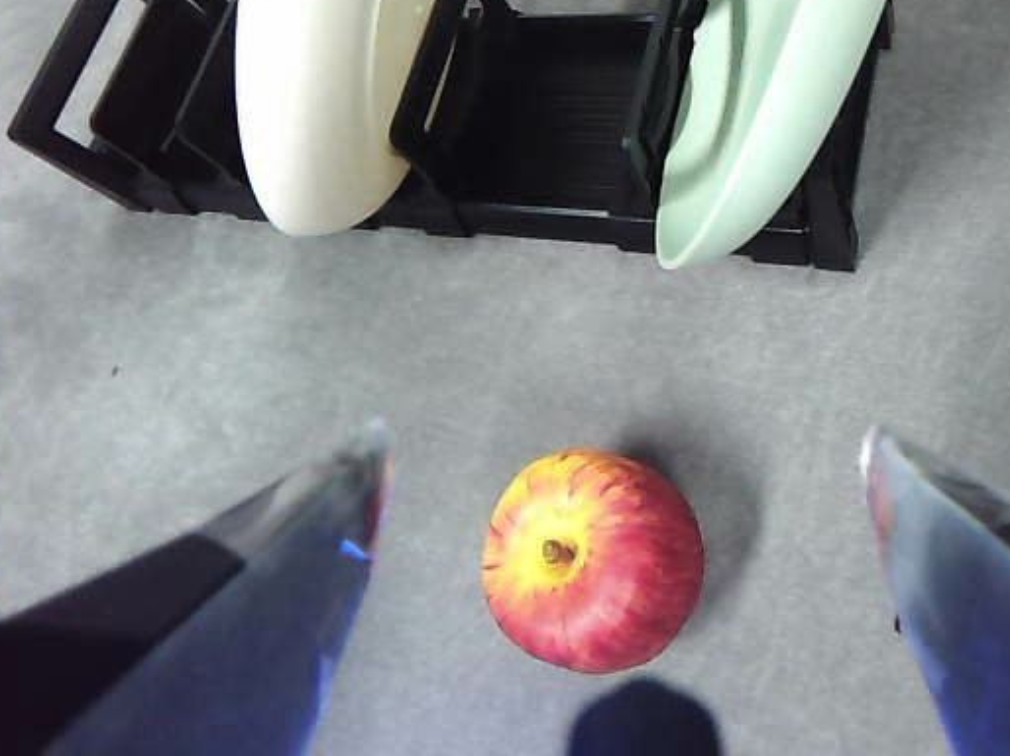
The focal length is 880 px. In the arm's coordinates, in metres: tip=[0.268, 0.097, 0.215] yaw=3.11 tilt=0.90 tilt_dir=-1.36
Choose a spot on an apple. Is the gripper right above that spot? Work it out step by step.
Apple: pixel (596, 540)
Going straight down, the gripper lands at: (794, 628)
Error right in the image ≈ -0.051 m
Error up in the image ≈ 0.018 m
Image right, in the arm's axes = (cos(yaw), sin(yaw)) = (cos(3.11), sin(3.11)) = (-1.000, 0.032)
Image up, in the arm's axes = (-sin(yaw), cos(yaw)) = (-0.032, -1.000)
Move = error right × image right + error up × image up = -0.051 × (-1.000, 0.032) + 0.018 × (-0.032, -1.000) = (0.050, -0.020) m
Target = tip + move = (0.268, 0.097) + (0.050, -0.020) = (0.318, 0.077) m
Length of the move = √(0.050² + (-0.020)²) = 0.054 m
Lined up (within 0.02 m)? 0.054 ≥ 0.02, so no
